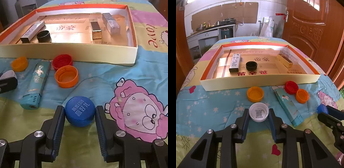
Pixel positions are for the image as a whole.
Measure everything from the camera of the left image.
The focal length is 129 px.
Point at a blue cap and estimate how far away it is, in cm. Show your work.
Location: (80, 111)
Edge pixels: (80, 95), (80, 127)
Apparent size = 127 − 95 = 32 px
True size ≈ 3.0 cm
Distance = focal length × true size ÷ apparent size = 129 × 3.0 ÷ 32 = 12.1 cm
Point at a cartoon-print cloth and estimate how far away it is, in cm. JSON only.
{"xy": [156, 75], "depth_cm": 16.0}
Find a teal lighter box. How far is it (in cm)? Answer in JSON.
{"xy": [36, 84], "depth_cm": 16.0}
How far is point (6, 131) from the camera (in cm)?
12.6
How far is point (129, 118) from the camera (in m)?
0.12
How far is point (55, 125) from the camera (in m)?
0.09
